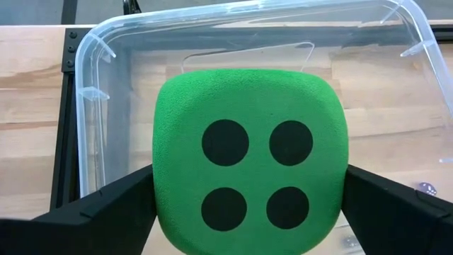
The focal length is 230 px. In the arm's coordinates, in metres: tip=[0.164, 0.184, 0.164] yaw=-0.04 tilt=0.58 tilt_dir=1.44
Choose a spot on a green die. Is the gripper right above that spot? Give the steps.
Green die: at (249, 180)
Going straight down, the gripper lands at: (249, 169)
Error right in the image: about -0.004 m
Error up in the image: about -0.005 m
Image right, in the arm's axes = (cos(yaw), sin(yaw)) = (cos(-0.04), sin(-0.04)) = (0.999, -0.040)
Image up, in the arm's axes = (-sin(yaw), cos(yaw)) = (0.040, 0.999)
Move = error right * image right + error up * image up = -0.004 * (0.999, -0.040) + (-0.005) * (0.040, 0.999) = (-0.004, -0.005) m
Target = tip + move = (0.164, 0.184) + (-0.004, -0.005) = (0.160, 0.179) m
Distance to move = sqrt((-0.004)^2 + (-0.005)^2) = 0.006 m
Lined up (within 0.02 m)? 0.006 < 0.02, so yes
